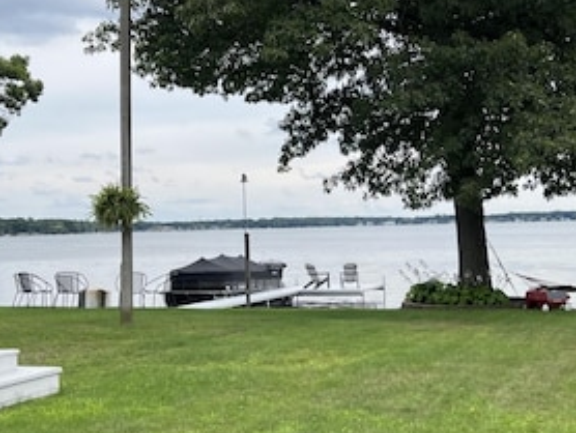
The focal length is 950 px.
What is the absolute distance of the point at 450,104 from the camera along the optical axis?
45.8 feet

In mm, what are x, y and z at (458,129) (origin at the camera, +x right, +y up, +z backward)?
(2531, 1289, -13991)

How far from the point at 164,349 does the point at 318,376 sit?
8.06 feet

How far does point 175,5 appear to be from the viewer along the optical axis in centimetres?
1553

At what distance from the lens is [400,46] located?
14.6 meters

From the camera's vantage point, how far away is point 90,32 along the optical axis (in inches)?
654

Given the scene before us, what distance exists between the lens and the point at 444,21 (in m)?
14.4

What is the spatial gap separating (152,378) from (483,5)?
9227 millimetres

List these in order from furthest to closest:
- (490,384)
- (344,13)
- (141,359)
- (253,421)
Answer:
(344,13) → (141,359) → (490,384) → (253,421)

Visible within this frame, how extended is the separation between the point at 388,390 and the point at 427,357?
6.22 ft

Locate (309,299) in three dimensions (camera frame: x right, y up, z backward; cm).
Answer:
(63, -234, -2703)

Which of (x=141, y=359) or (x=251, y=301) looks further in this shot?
(x=251, y=301)

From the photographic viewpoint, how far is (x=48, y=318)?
13.4m

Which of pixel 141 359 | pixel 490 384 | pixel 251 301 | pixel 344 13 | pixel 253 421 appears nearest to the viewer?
pixel 253 421

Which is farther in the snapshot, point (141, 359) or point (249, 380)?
point (141, 359)

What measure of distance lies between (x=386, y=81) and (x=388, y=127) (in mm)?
2143

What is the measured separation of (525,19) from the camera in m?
14.7

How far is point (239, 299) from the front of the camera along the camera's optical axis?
2469 centimetres

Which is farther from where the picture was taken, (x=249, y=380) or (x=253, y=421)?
(x=249, y=380)

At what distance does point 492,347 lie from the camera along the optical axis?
956 cm

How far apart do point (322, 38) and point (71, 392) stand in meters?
7.42

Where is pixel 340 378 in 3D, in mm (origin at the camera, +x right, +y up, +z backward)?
(420, -1273, -7525)

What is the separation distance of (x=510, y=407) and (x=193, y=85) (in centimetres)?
1099
